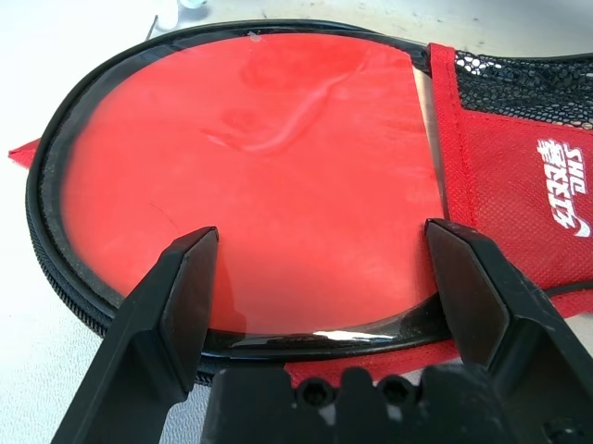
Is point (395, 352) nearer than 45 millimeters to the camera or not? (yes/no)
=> No
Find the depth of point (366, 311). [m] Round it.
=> 0.12 meters
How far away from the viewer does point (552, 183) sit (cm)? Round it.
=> 14 centimeters
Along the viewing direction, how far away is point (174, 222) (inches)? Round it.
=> 5 inches
